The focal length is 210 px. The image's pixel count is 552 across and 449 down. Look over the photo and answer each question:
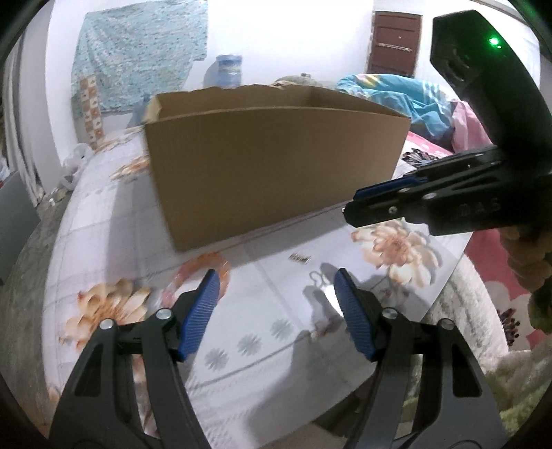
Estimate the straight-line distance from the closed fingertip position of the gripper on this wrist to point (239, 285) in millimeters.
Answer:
41

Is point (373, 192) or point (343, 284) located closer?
point (343, 284)

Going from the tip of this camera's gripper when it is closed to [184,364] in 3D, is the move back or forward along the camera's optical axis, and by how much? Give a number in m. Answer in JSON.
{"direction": "back", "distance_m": 0.029}

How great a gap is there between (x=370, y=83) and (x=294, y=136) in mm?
876

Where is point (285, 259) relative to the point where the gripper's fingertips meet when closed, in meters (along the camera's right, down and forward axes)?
(0.006, -0.001, 0.047)

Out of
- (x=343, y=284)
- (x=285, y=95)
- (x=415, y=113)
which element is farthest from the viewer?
(x=415, y=113)

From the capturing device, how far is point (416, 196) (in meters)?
0.09

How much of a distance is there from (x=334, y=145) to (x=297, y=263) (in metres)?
0.11

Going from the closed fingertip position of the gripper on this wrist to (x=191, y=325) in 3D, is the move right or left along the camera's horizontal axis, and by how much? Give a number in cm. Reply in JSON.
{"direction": "left", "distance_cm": 3.6}

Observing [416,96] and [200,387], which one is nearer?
[200,387]

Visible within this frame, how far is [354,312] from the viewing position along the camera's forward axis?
0.283ft

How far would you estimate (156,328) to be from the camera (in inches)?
2.51

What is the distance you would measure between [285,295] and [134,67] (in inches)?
86.19

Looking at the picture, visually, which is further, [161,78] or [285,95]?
[161,78]

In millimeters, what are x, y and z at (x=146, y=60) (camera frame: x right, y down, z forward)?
(-1183, -1437, 1212)

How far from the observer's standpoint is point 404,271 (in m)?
0.17

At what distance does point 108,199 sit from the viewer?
21.7 cm

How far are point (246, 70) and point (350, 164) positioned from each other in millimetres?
2159

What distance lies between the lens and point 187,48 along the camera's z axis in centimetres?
134.6

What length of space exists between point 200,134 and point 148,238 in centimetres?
12.2

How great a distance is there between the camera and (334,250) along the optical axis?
0.621 feet

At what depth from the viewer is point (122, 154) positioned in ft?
1.08

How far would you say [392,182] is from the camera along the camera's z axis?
138 millimetres

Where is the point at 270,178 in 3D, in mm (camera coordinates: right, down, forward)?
(-6, -33, 169)

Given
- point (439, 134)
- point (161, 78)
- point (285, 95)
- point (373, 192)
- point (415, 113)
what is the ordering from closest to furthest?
1. point (373, 192)
2. point (285, 95)
3. point (439, 134)
4. point (415, 113)
5. point (161, 78)

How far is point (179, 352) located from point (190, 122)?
0.12 meters

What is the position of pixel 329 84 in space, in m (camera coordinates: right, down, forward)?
(0.268, -0.702, 0.909)
